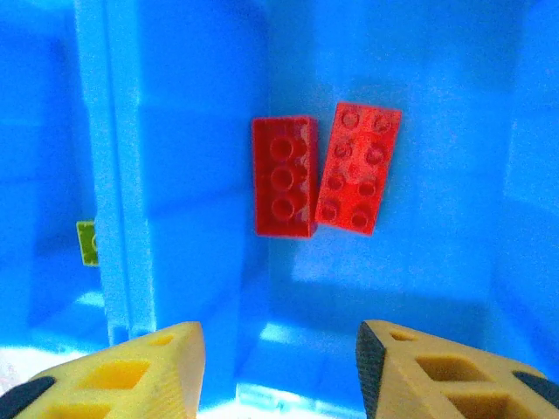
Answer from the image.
Judging from the image, the red lego located at (363, 130) is about 6.3 centimeters long.
The real width of the red lego located at (363, 130) is roughly 3.1 centimeters.
Looking at the bin located at (131, 100) and the red lego located at (363, 130), the camera sits closer to the bin.
distance from the bin located at (131, 100) to the red lego located at (363, 130) is roughly 10.9 centimeters
